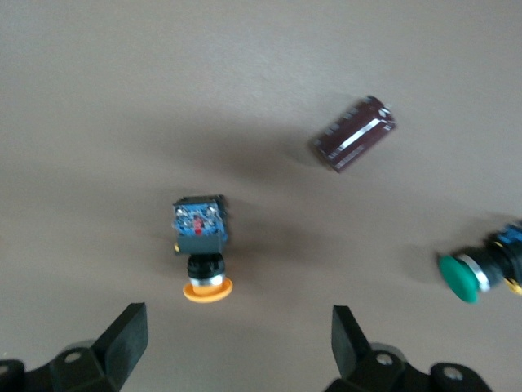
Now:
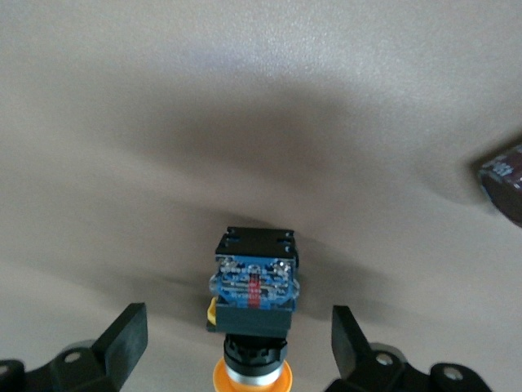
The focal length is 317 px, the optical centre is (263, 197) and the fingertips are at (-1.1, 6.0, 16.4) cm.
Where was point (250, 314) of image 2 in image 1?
[197, 240]
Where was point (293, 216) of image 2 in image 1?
[221, 186]
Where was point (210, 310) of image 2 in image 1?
[175, 243]
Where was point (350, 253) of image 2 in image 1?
[260, 205]
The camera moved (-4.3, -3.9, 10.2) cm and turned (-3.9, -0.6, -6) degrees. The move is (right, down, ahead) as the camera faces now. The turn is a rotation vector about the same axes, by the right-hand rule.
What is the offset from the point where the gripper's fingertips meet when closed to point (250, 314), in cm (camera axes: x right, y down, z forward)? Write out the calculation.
Match in image 1: (197, 240)
Lens distortion: small
With the camera's turn undone = (197, 240) rotated by (3.9, 0.6, 6) degrees = (198, 211)
Shift in y = 211 - 314 = -103 px
Pixels from centre = 211 - 197 = 14 px
Depth = (focal length * move down - pixels from centre * move ahead) / shift = (317 * (-3.9) - 14 * 10.2) / (-103) = (-1236.3 - 142.8) / (-103) = -1379.1 / (-103) = 13.4 cm
Right of the camera = (x - centre x) * depth / focal length = (250 - 263) * 13.4 / 317 = -0.5 cm
Down from the camera = (y - centre y) * depth / focal length = (314 - 197) * 13.4 / 317 = 4.9 cm
From the fingertips = (right, down, depth) - fingertips = (-0.5, 4.9, 13.4) - (-1.1, 6.0, 16.4) = (0.6, -1.1, -3.0) cm
Between the fingers? maybe
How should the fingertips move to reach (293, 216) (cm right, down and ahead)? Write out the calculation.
Match in image 1: (221, 186)
Lens distortion: small
With the camera's turn undone = (221, 186) rotated by (3.9, 0.6, 6) degrees = (227, 160)
Shift in x = 227 - 293 = -66 px
Pixels from centre = 227 - 263 = -36 px
Depth = (focal length * move right - pixels from centre * move ahead) / shift = (317 * (-4.3) - (-36) * 10.2) / (-66) = (-1363.1 - (-367.2)) / (-66) = -995.9 / (-66) = 15.1 cm
Right of the camera = (x - centre x) * depth / focal length = (293 - 263) * 15.1 / 317 = 1.4 cm
Down from the camera = (y - centre y) * depth / focal length = (216 - 197) * 15.1 / 317 = 0.9 cm
From the fingertips = (right, down, depth) - fingertips = (1.4, 0.9, 15.1) - (-1.1, 6.0, 16.4) = (2.5, -5.1, -1.3) cm
Between the fingers? no
